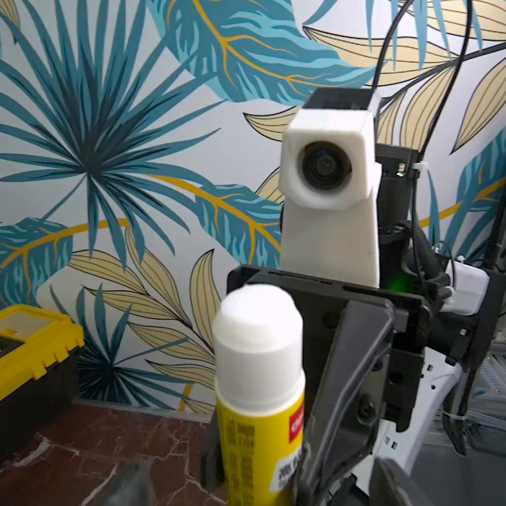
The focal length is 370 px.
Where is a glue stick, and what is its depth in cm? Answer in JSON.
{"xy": [257, 326], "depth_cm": 8.5}
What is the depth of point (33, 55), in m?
0.627
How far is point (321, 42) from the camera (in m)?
0.584
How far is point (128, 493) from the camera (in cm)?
8.0
